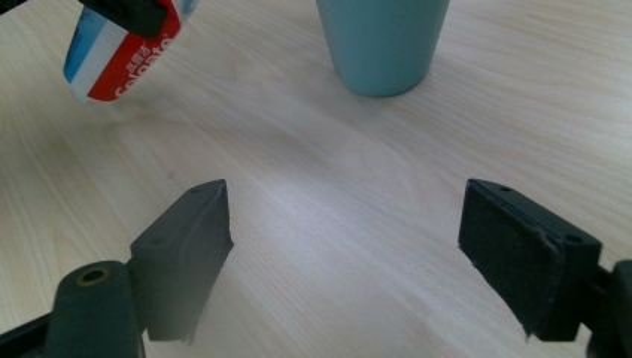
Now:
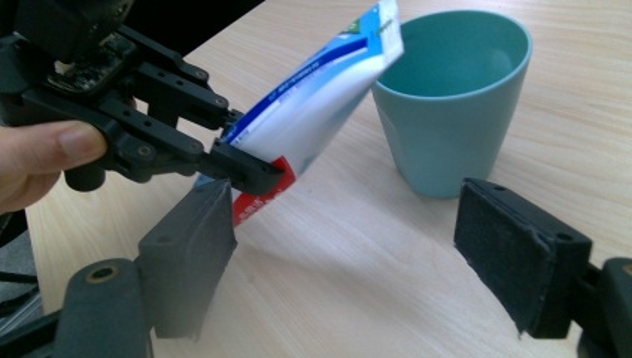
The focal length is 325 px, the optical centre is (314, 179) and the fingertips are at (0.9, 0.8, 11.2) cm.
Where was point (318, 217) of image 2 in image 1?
[248, 115]
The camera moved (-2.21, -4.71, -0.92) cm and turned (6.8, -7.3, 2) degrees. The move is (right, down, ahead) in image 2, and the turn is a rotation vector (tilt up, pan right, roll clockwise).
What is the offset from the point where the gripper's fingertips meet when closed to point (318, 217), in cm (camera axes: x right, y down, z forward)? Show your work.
Match in image 1: (248, 115)
Lens distortion: small
Without the rotation = (248, 115) rotated by (-6.8, 7.3, -2) degrees = (290, 157)
Shift in y = 157 − 217 = -60 px
Pixels from centre = 157 − 179 = -22 px
Depth = (focal length × move down − pixels from centre × move ahead) ÷ shift = (325 × (-4.71) − (-22) × (-0.92)) ÷ (-60) = (-1530.75 − 20.24) ÷ (-60) = -1550.99 ÷ (-60) = 25.8 cm
Right of the camera = (x − centre x) × depth ÷ focal length = (318 − 314) × 25.8 ÷ 325 = 0.3 cm
Down from the camera = (y − centre y) × depth ÷ focal length = (217 − 179) × 25.8 ÷ 325 = 3.0 cm
Offset = (right, down, depth) − fingertips = (0.3, 3.0, 25.8) − (0.9, 0.8, 11.2) = (-0.6, 2.2, 14.6) cm
Is that point where the fingertips would close? no
